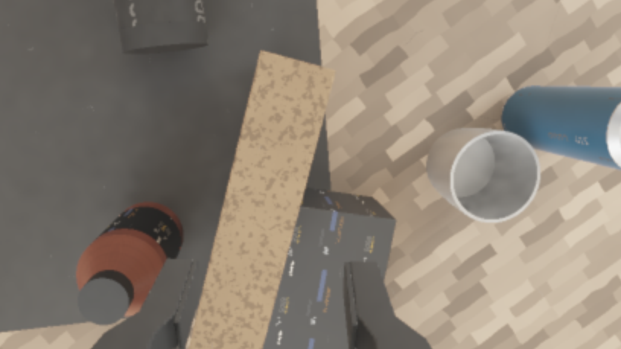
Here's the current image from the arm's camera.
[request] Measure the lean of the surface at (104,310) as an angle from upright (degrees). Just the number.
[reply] 90
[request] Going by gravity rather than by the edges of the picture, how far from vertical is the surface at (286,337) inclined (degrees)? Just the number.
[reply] 90
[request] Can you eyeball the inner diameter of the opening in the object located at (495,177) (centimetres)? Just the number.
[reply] 6.6
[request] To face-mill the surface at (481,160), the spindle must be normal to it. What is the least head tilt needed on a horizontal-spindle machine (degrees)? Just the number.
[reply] 90
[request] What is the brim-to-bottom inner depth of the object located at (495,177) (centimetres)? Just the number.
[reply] 5.8
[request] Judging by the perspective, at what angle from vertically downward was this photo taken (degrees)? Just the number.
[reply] 13
